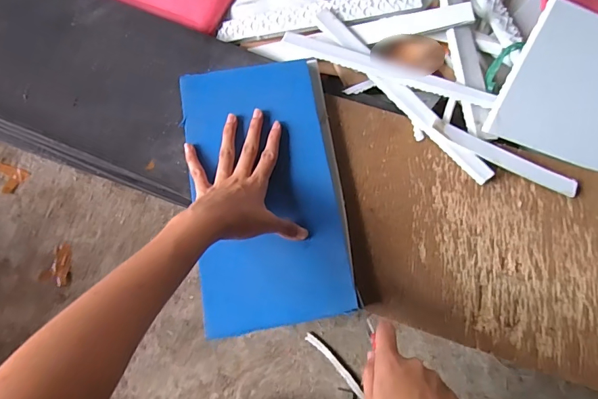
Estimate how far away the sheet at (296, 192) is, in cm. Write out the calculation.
Edge pixels: (241, 66), (284, 326)
Real size ≈ 28.7 cm
Size in the image = √((284 - 241)² + (326 - 66)²) = 264 px
Focal length ≈ 420 px
Depth = focal length × real size / size in the image = 420 × 28.7 / 264 = 45.7 cm
